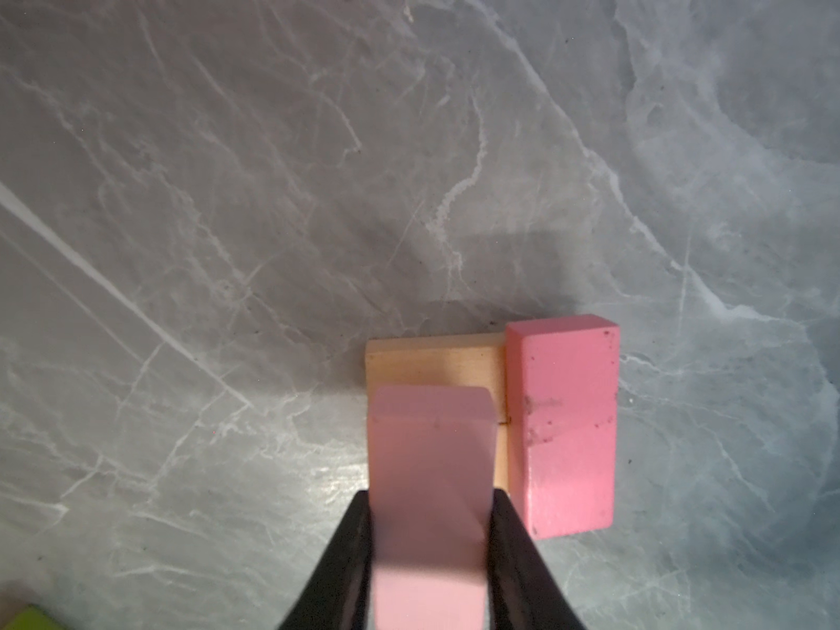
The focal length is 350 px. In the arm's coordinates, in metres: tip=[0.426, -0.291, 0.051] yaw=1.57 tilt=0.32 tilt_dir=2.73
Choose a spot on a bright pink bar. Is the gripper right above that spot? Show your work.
Bright pink bar: pixel (567, 426)
Where the gripper would land: (427, 513)
Error right in the image ≈ 0.041 m
Error up in the image ≈ 0.017 m
Image right, in the arm's axes = (cos(yaw), sin(yaw)) = (cos(1.57), sin(1.57)) = (0.001, 1.000)
Image up, in the arm's axes = (-sin(yaw), cos(yaw)) = (-1.000, 0.001)
Move = error right × image right + error up × image up = 0.041 × (0.001, 1.000) + 0.017 × (-1.000, 0.001) = (-0.017, 0.041) m
Goal = tip + move = (0.426, -0.291) + (-0.017, 0.041) = (0.409, -0.250) m
Length of the move = √((-0.017)² + 0.041²) = 0.044 m
Lined up (within 0.02 m)? 0.044 ≥ 0.02, so no
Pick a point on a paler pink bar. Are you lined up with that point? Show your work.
Paler pink bar: pixel (430, 447)
Where the gripper would land: (427, 513)
Error right in the image ≈ -0.001 m
Error up in the image ≈ 0.024 m
Image right, in the arm's axes = (cos(yaw), sin(yaw)) = (cos(1.57), sin(1.57)) = (0.001, 1.000)
Image up, in the arm's axes = (-sin(yaw), cos(yaw)) = (-1.000, 0.001)
Move = error right × image right + error up × image up = -0.001 × (0.001, 1.000) + 0.024 × (-1.000, 0.001) = (-0.024, -0.001) m
Goal = tip + move = (0.426, -0.291) + (-0.024, -0.001) = (0.402, -0.292) m
Length of the move = √((-0.024)² + (-0.001)²) = 0.024 m
Lined up (within 0.02 m)? 0.024 ≥ 0.02, so no
